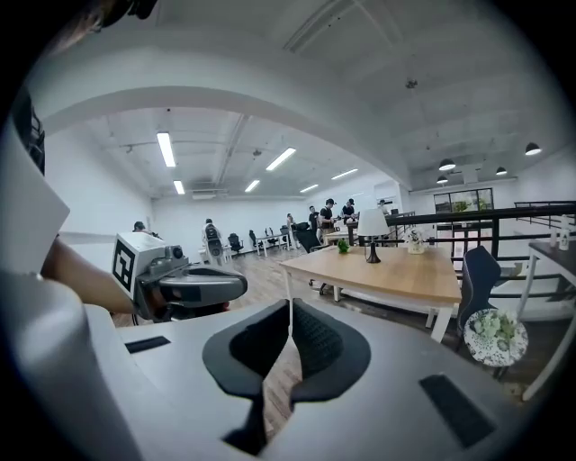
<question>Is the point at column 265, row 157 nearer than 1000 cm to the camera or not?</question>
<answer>Yes</answer>
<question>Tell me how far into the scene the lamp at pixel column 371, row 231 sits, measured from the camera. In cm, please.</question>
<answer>About 81.4 cm.</answer>
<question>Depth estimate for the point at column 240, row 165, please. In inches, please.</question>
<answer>Approximately 190.3 in.</answer>
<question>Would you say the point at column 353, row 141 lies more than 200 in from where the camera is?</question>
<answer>No</answer>
